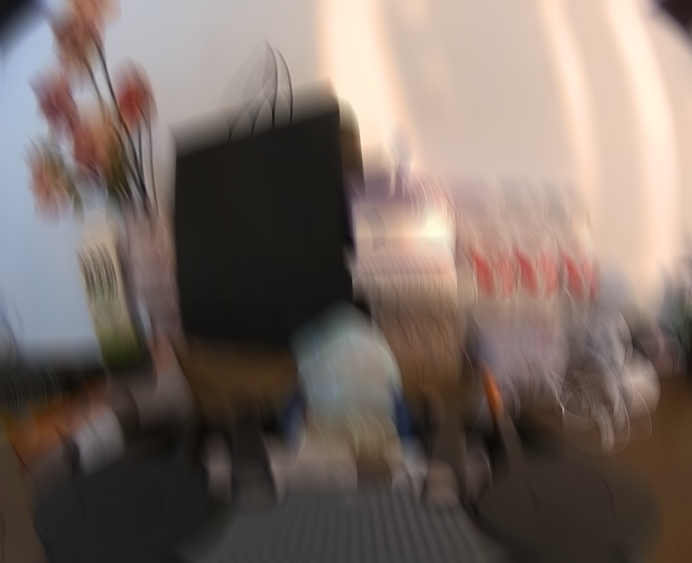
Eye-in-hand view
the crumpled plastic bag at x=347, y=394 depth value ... 12.2 centimeters.
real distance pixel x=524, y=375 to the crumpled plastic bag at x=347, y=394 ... 27.0 centimeters.
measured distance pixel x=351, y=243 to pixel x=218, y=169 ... 19.8 centimeters.
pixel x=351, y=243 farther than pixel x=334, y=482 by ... 27.9 centimeters.
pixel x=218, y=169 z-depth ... 35.2 centimeters.
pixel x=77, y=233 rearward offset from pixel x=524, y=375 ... 28.6 centimeters.
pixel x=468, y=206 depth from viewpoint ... 38.7 centimeters.
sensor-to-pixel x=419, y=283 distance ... 28.8 centimeters.
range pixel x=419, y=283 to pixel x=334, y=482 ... 24.8 centimeters.
